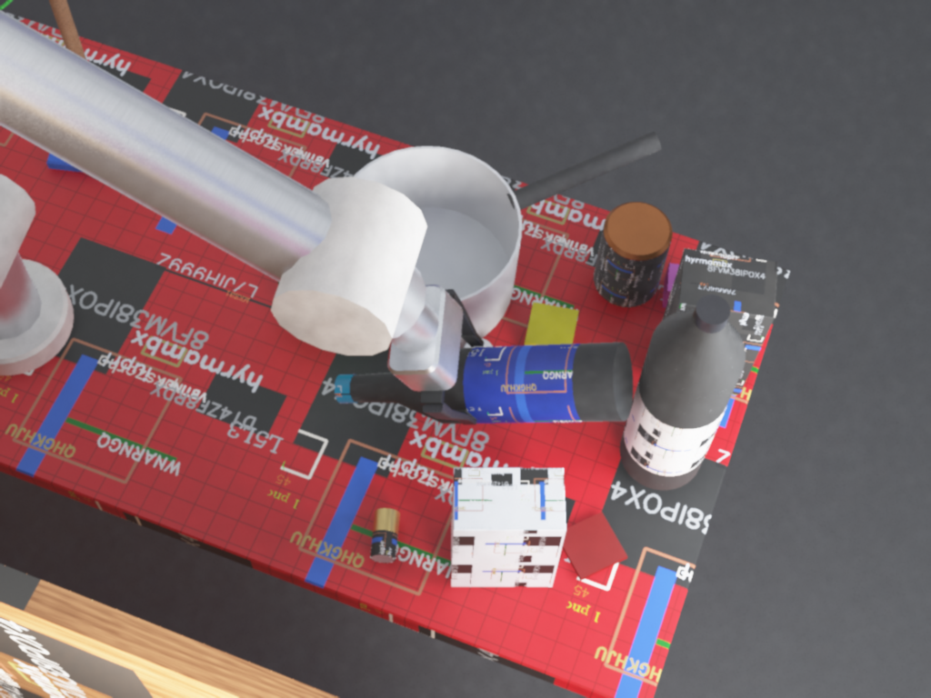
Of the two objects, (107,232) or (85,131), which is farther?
(107,232)

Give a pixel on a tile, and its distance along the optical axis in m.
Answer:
[592, 546], 1.432 m

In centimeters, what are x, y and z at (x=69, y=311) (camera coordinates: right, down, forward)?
(-43.2, -4.1, 152.7)

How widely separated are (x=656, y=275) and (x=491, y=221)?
0.202 m

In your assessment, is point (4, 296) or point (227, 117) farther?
point (227, 117)

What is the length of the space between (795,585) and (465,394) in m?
0.896

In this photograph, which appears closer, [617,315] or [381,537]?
[381,537]

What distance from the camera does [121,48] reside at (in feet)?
8.148

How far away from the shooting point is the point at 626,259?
58.22 inches

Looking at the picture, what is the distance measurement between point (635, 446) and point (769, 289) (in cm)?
20.6

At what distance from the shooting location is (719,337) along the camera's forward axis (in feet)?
4.040

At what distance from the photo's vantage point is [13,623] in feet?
2.744

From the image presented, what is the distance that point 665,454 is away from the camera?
1390 millimetres

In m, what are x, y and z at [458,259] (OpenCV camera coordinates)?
(-0.008, -0.102, 1.590)

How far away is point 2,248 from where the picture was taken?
136.1cm

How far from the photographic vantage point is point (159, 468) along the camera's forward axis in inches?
57.80

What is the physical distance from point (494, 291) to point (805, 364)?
0.914 meters

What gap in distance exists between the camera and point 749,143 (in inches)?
95.22

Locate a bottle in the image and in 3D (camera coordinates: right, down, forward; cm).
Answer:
[519, 384], at (5.2, 3.4, 134.0)
